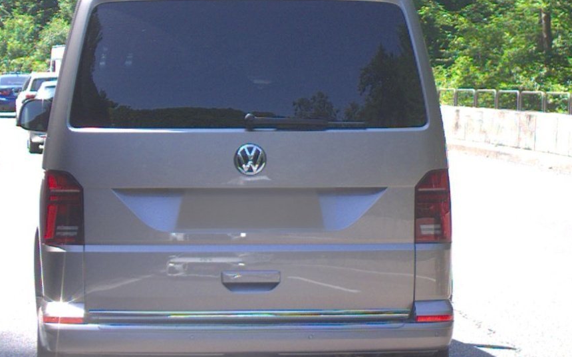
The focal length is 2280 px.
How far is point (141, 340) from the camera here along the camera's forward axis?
9.38 meters

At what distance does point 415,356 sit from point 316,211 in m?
0.72

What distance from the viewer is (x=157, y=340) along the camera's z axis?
9.33m

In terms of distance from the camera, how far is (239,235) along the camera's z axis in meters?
9.28

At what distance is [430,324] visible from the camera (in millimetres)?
9426

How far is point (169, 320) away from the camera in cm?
936

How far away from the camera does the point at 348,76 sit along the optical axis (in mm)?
9486

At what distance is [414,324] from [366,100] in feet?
3.12

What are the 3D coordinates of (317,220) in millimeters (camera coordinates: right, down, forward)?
(129, 172, 9388)

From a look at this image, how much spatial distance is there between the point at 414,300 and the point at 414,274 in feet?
0.35

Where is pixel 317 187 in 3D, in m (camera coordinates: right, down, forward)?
(0.13, 0.04, 9.40)

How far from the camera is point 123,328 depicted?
30.7ft

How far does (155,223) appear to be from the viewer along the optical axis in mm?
9342

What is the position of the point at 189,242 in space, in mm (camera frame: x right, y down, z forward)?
(-399, 262, 9368)

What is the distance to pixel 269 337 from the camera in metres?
9.39

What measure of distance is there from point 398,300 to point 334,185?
540mm
